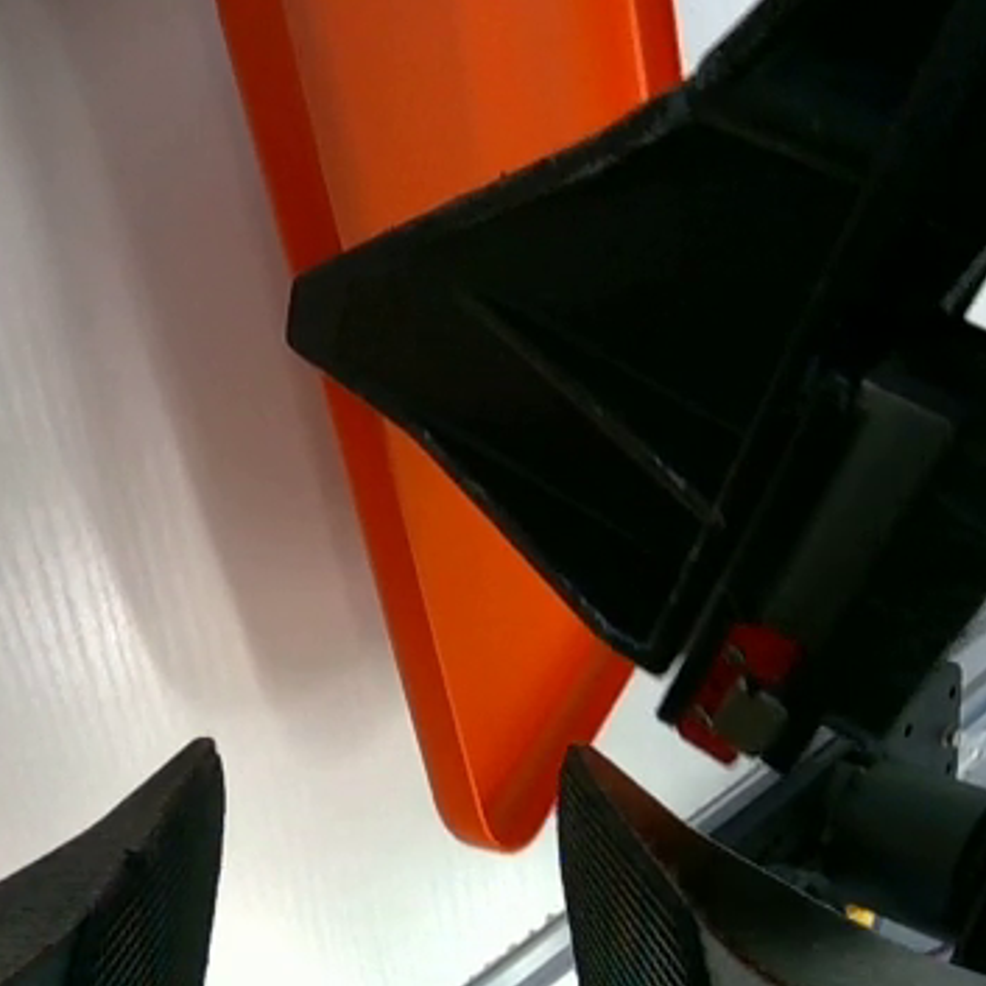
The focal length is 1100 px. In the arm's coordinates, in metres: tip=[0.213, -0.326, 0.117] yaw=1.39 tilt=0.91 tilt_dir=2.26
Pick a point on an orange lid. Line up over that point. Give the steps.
Orange lid: pixel (400, 87)
Spot straight below the gripper: (68, 645)
Gap right in the image: about 0.072 m
Gap up in the image: about 0.114 m
Image right, in the arm's axes = (cos(yaw), sin(yaw)) = (cos(1.39), sin(1.39)) = (0.180, 0.984)
Image up, in the arm's axes = (-sin(yaw), cos(yaw)) = (-0.984, 0.180)
Move = gap right * image right + gap up * image up = 0.072 * (0.180, 0.984) + 0.114 * (-0.984, 0.180) = (-0.099, 0.091) m
Target = tip + move = (0.213, -0.326) + (-0.099, 0.091) = (0.114, -0.235) m
Length of the move = sqrt((-0.099)^2 + 0.091^2) = 0.134 m
Lined up before moving (within 0.02 m)? 0.134 >= 0.02, so no
